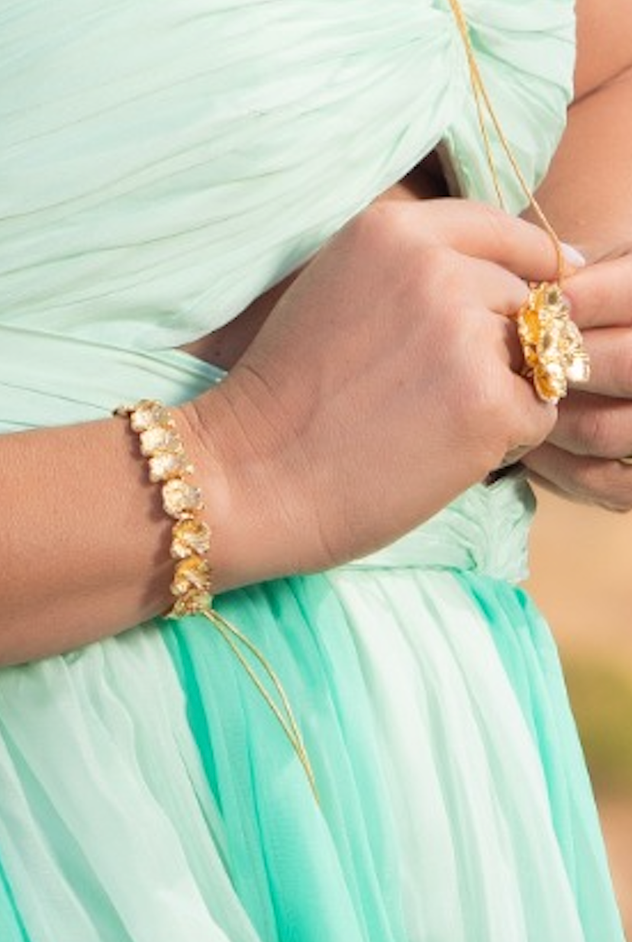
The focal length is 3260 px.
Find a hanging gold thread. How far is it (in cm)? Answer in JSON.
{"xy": [278, 685], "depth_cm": 90.2}
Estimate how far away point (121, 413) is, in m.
0.88
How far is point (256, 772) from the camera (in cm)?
89.9
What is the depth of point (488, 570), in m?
1.03
